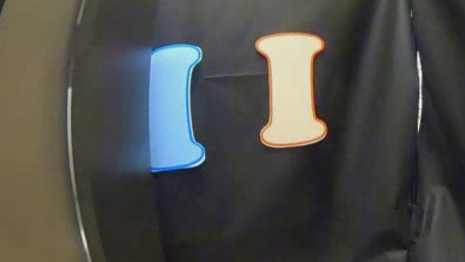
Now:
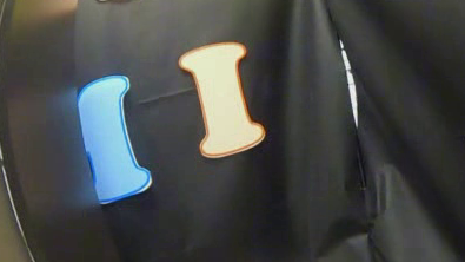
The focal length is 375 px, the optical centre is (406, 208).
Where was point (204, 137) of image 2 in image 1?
[266, 124]
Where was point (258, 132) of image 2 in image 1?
[320, 130]
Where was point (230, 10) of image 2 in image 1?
[315, 1]
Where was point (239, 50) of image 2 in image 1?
[317, 43]
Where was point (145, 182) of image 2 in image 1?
[198, 158]
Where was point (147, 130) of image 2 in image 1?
[210, 106]
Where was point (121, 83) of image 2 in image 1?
[194, 54]
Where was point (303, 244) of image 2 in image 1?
[341, 249]
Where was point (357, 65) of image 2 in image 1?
[431, 81]
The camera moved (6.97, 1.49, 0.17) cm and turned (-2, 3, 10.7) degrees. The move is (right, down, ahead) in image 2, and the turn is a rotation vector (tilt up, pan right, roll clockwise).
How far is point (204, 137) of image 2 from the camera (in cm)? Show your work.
Same point in image 1: (266, 124)
Lens distortion: too large to triangulate
Depth ≈ 75.7 cm
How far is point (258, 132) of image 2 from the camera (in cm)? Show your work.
Same point in image 1: (320, 130)
Lens distortion: too large to triangulate
Depth ≈ 85.3 cm
